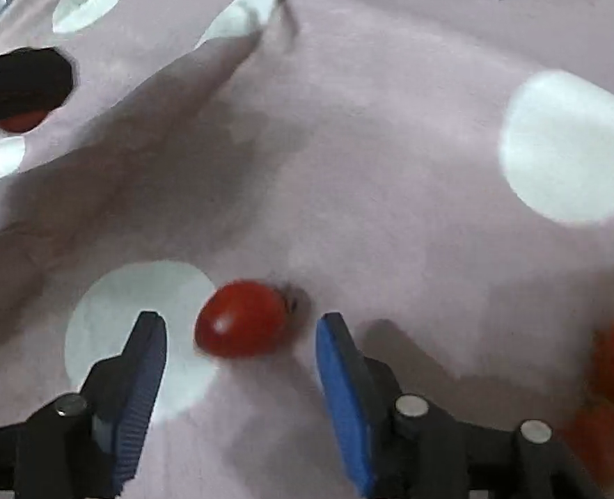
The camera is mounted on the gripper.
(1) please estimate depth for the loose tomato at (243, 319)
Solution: 13.4 cm
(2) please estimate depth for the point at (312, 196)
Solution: 17.6 cm
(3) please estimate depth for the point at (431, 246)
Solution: 15.8 cm
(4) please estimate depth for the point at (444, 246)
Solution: 15.7 cm
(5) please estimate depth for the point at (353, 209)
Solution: 17.0 cm
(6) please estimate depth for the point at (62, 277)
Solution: 16.7 cm
